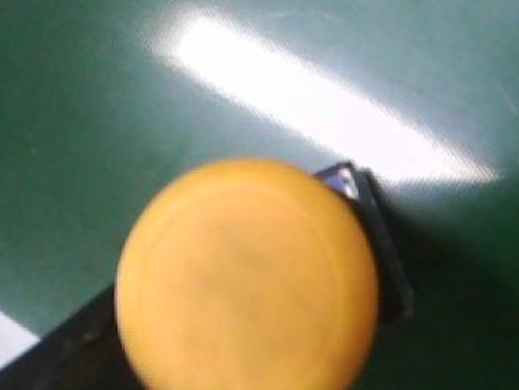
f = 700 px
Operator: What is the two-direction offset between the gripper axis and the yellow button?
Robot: left: 1.6 centimeters and up: 2.4 centimeters
